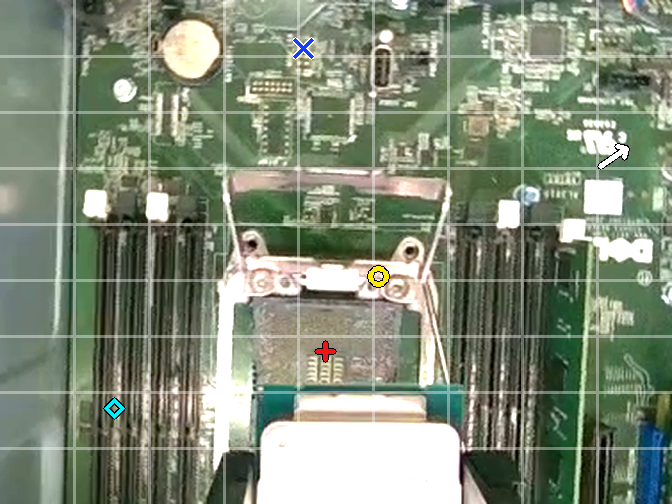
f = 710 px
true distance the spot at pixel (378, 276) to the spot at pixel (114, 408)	4.1 inches
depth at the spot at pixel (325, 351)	9.8 inches
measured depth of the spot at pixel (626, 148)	9.8 inches
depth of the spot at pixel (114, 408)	10.0 inches
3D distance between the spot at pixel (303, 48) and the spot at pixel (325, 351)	4.2 inches
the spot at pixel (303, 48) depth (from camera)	9.6 inches
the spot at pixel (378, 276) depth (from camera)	9.7 inches
